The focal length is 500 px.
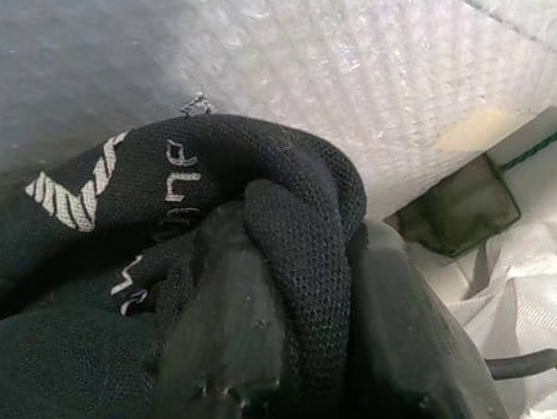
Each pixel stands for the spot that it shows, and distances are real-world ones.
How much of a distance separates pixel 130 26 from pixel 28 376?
76mm

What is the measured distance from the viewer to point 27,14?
3.82 inches

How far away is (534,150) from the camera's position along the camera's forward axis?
1.325 feet

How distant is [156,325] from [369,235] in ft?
0.136

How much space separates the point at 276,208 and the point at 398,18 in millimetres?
99

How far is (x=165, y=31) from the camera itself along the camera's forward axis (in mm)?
113

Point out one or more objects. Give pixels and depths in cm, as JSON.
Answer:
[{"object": "black garment", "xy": [103, 292], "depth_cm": 10.7}]

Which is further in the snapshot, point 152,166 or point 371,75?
point 371,75

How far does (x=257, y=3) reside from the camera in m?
0.118

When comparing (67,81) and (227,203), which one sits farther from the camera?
(67,81)

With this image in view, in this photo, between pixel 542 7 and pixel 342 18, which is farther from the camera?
pixel 542 7

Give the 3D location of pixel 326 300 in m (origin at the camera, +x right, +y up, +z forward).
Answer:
(0.006, -0.011, 0.063)

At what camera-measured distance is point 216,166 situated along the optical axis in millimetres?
95

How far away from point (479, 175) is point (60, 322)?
0.399 m

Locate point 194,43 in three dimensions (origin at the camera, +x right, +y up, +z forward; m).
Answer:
(-0.021, 0.041, 0.120)

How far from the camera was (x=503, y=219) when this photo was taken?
41.7cm

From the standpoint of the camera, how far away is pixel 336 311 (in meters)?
0.063

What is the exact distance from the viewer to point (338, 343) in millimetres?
62
